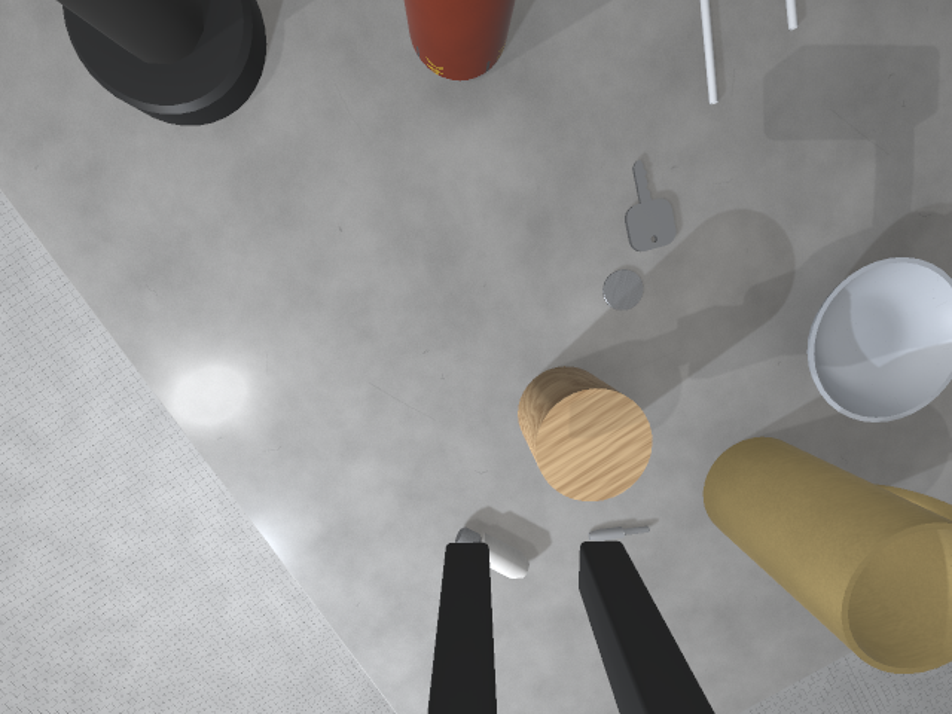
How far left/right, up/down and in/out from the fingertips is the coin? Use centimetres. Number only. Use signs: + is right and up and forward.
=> [+7.1, +8.1, +14.5]
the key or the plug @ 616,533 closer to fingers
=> plug
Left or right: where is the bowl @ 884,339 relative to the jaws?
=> right
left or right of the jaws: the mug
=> right
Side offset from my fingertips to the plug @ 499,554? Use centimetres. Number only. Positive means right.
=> -0.4
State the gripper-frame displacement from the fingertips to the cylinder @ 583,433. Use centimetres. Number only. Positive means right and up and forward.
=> [+3.6, +1.2, +8.4]
